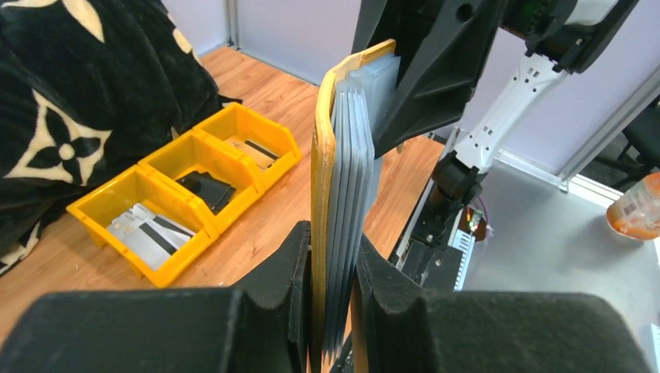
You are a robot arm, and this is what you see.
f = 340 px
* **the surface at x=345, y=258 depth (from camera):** 95mm.
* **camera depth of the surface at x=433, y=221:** 671mm.
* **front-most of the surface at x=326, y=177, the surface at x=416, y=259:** The surface at x=326, y=177.
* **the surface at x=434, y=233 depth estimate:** 655mm.
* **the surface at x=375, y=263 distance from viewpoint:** 100mm.
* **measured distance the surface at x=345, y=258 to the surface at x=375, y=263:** 11mm.
